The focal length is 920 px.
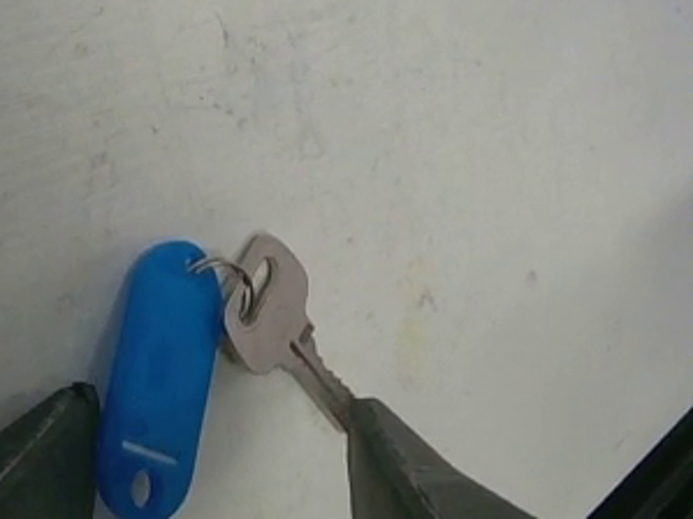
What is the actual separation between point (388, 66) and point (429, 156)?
0.025m

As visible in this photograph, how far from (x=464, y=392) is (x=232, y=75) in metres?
0.109

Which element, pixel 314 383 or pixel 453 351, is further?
pixel 453 351

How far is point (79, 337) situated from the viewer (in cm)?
14.6

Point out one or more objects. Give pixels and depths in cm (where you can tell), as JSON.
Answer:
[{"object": "deep-blue oval tag", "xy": [156, 381], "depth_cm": 14.7}, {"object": "thin keyring", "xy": [230, 283]}, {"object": "small silver key", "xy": [274, 309], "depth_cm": 17.6}]

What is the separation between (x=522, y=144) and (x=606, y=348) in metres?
0.084

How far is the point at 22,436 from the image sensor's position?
0.376 ft

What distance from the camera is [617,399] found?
30.0 cm

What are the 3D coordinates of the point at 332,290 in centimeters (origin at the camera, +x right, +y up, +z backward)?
(-0.3, -0.7, -19.1)

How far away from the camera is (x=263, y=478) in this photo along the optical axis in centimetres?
18.3

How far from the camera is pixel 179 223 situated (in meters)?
0.159

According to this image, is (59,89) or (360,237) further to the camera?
(360,237)

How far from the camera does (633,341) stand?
0.990ft

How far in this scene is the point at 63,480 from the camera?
12.1cm

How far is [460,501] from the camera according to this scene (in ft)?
0.320

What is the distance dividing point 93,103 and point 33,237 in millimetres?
23

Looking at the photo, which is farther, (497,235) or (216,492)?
(497,235)

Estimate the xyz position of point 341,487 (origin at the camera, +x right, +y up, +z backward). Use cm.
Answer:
(-0.1, -5.1, -20.3)
